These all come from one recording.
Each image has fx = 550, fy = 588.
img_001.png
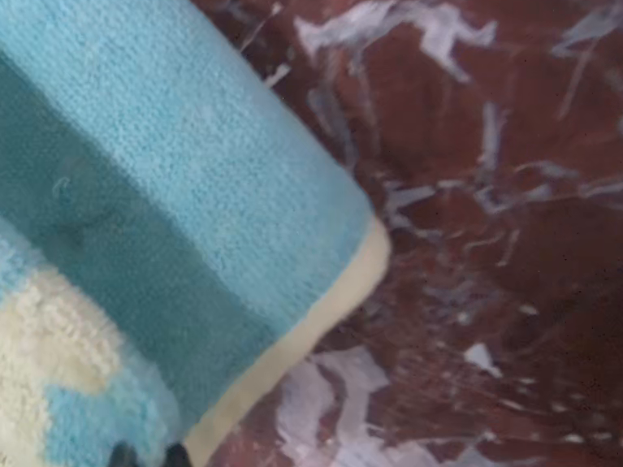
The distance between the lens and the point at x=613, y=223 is 15 cm.
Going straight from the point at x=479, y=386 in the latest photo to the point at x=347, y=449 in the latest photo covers 3 cm.
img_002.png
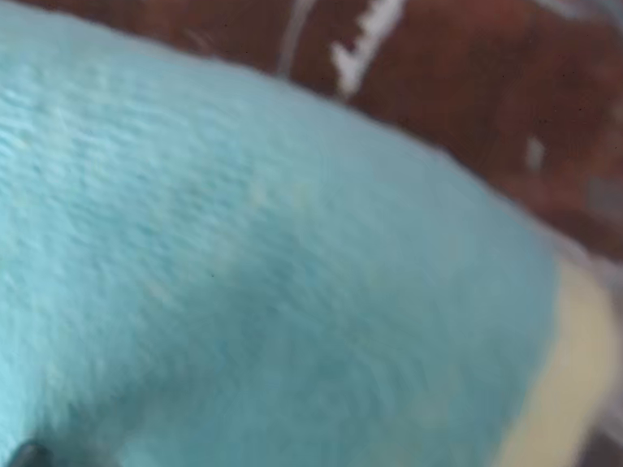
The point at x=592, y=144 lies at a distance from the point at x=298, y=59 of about 4 cm.
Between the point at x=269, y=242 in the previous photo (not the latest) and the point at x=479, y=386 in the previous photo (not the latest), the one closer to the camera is the point at x=269, y=242 in the previous photo (not the latest).
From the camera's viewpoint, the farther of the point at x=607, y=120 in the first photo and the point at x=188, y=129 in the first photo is the point at x=607, y=120 in the first photo.
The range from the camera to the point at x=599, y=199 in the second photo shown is 8 cm.
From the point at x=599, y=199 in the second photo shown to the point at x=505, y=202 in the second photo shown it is 1 cm.
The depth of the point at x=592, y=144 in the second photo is 8 cm.
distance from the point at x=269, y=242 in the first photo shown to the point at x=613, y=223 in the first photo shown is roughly 8 cm
